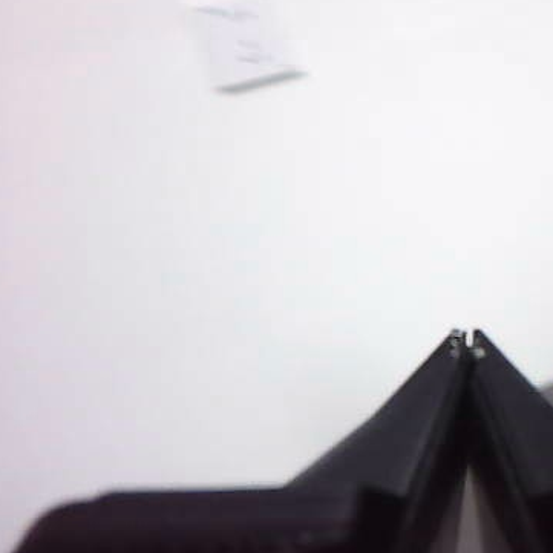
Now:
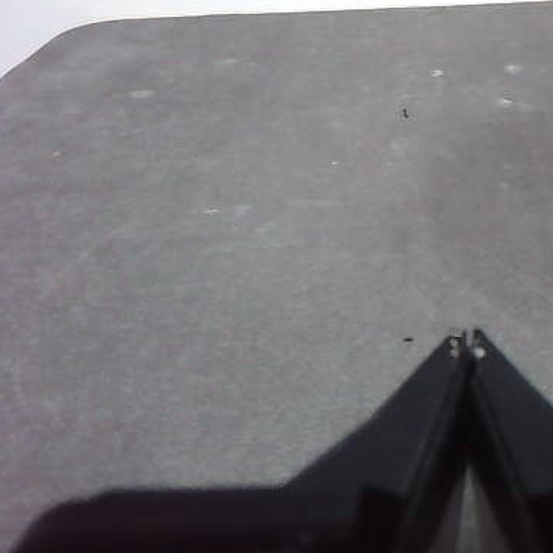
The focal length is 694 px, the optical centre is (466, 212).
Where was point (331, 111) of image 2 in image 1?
out of view
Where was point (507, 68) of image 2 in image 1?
hidden
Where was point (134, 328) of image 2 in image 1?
out of view
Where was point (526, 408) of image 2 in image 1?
on the gripper
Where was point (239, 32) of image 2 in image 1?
out of view
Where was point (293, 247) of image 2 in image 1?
out of view
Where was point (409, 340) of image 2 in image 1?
out of view
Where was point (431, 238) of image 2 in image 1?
out of view
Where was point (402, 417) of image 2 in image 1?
on the gripper
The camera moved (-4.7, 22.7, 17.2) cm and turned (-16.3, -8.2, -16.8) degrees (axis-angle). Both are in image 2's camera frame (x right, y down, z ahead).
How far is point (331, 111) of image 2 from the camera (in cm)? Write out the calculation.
Match in image 1: out of view, so can't triangulate
Estimated depth ≈ 52.5 cm
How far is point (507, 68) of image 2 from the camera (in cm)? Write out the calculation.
Match in image 1: hidden, so can't triangulate
Estimated depth ≈ 59.2 cm
